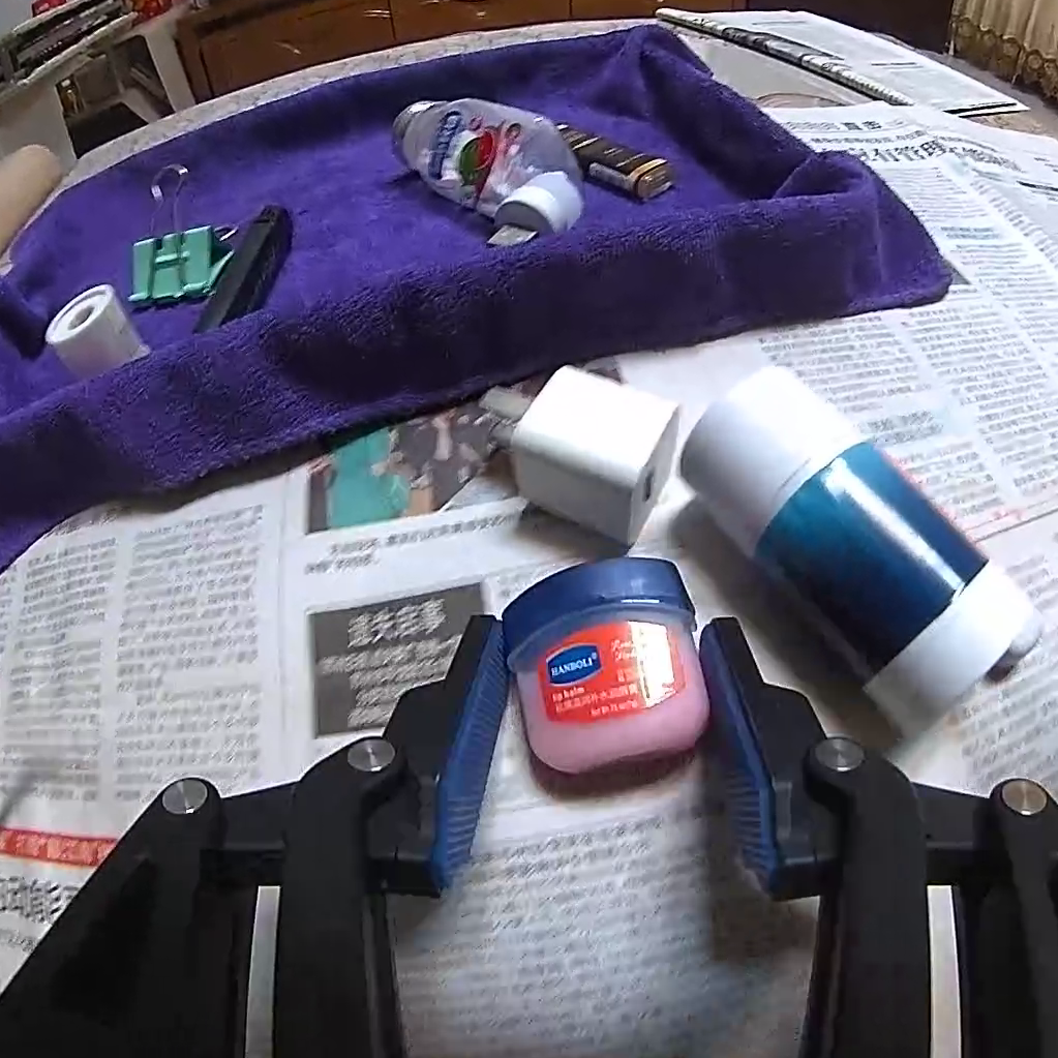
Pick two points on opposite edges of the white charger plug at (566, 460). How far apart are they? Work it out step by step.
True size ≈ 3.1 cm
Opposite edges: (547, 510), (600, 377)
Size in pixels = √((600 − 547)² + (510 − 377)²) = 143 px
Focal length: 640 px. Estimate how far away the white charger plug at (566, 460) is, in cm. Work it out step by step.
Depth = focal length × true size / size in pixels = 640 × 3.1 / 143 = 13.9 cm
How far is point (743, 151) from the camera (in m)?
0.22
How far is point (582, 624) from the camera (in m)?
0.11
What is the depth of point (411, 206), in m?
0.23
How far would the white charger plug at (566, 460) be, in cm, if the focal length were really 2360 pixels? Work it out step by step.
Depth = focal length × true size / size in pixels = 2360 × 3.1 / 143 = 51.2 cm
